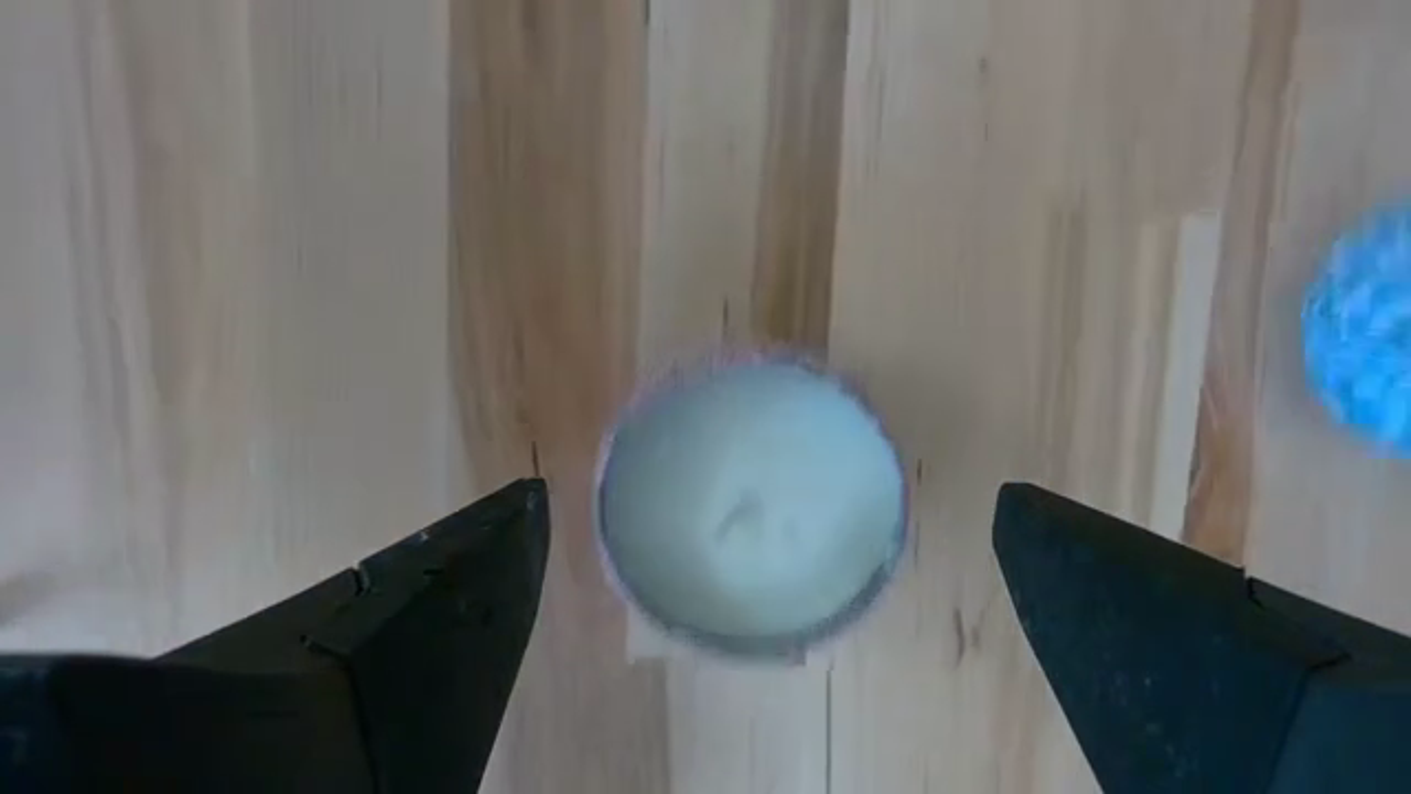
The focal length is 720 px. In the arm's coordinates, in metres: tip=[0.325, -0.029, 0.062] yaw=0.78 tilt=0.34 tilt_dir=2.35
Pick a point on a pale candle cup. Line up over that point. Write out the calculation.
Pale candle cup: pixel (750, 508)
Going straight down, the gripper lands at: (763, 499)
Error right in the image ~ -0.002 m
Error up in the image ~ -0.002 m
Image right, in the arm's axes = (cos(yaw), sin(yaw)) = (cos(0.78), sin(0.78)) = (0.711, 0.703)
Image up, in the arm's axes = (-sin(yaw), cos(yaw)) = (-0.703, 0.711)
Move = error right * image right + error up * image up = -0.002 * (0.711, 0.703) + (-0.002) * (-0.703, 0.711) = (0.000, -0.003) m
Target = tip + move = (0.325, -0.029) + (0.000, -0.003) = (0.325, -0.032) m
Length of the move = sqrt(0.000**2 + (-0.003)**2) = 0.003 m
Lined up before the move (within 0.02 m)? 0.003 < 0.02, so yes
